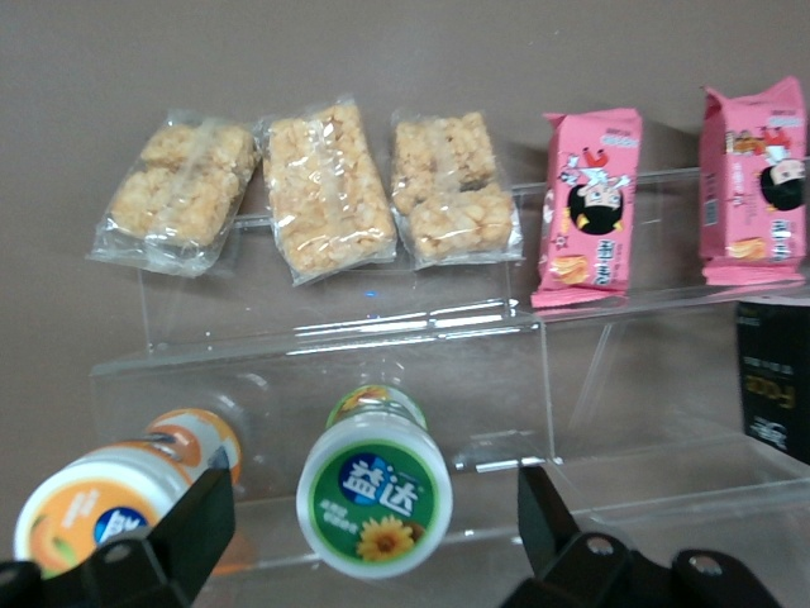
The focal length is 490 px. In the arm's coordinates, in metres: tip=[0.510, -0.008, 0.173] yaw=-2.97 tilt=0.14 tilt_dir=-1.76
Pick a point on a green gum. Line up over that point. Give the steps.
Green gum: at (376, 494)
Going straight down, the gripper lands at: (380, 458)
Gap right in the picture ≈ -0.002 m
Gap up in the picture ≈ -0.012 m
Picture right, in the arm's axes = (cos(yaw), sin(yaw)) = (cos(-2.97), sin(-2.97)) = (-0.985, -0.171)
Picture up, in the arm's axes = (-sin(yaw), cos(yaw)) = (0.171, -0.985)
Move = gap right · picture right + gap up · picture up = -0.002 · (-0.985, -0.171) + (-0.012) · (0.171, -0.985) = (0.000, 0.012) m
Goal = tip + move = (0.510, -0.008) + (0.000, 0.012) = (0.510, 0.004) m
Length of the move = √(0.000² + 0.012²) = 0.012 m
Lined up already (within 0.02 m)? 0.012 < 0.02, so yes
